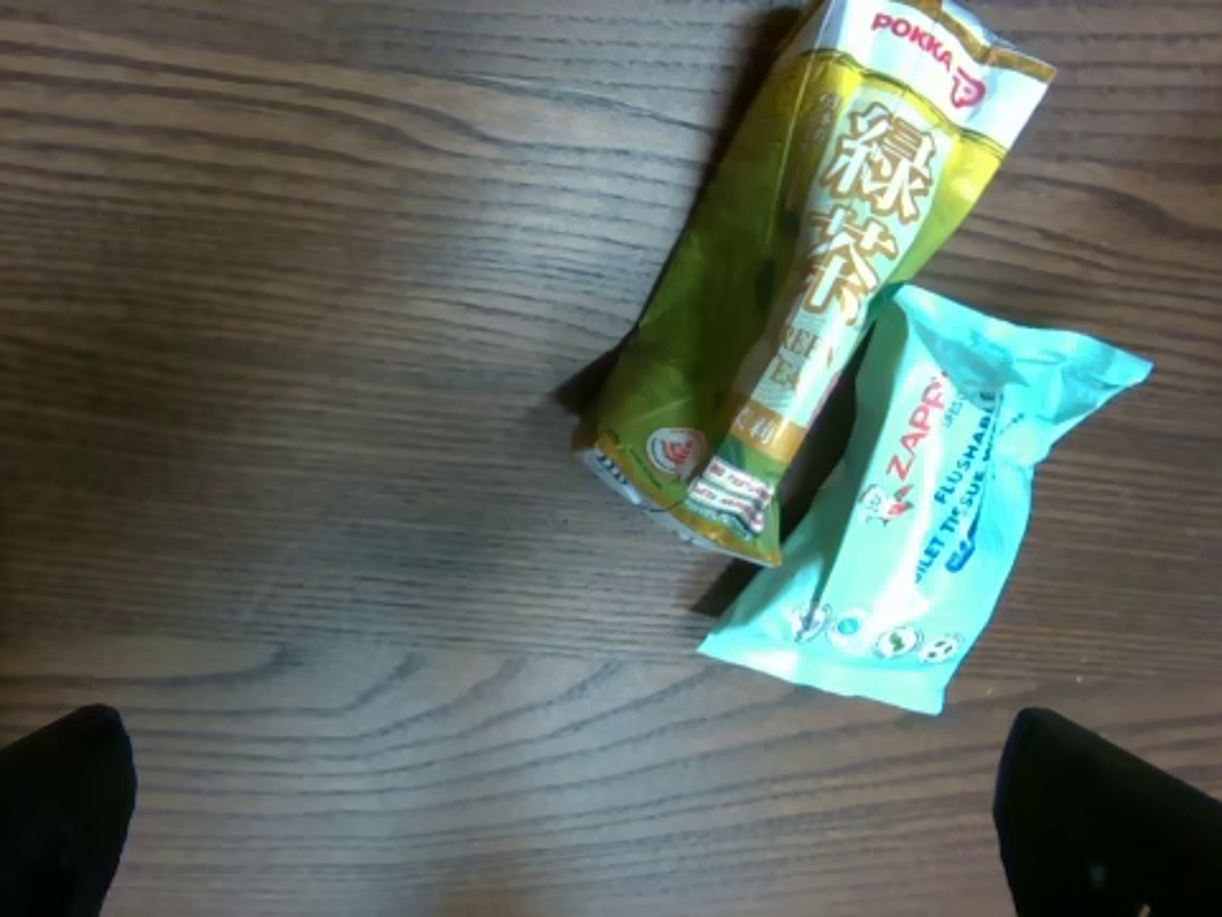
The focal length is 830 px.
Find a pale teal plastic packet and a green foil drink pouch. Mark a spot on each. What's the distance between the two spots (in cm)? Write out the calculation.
Pale teal plastic packet: pixel (856, 622), depth ~ 23.2 cm
Green foil drink pouch: pixel (894, 103), depth ~ 17.2 cm
Difference in the image plane ~ 12.1 cm
Depth difference = 23.2 - 17.2 = 6.0 cm
Distance = sqrt(difference in the image plane**2 + depth difference**2) = sqrt(12.1**2 + 6.0**2) = 13.5 cm
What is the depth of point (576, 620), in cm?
25.6
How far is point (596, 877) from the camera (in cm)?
28.6
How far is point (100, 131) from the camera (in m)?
0.20
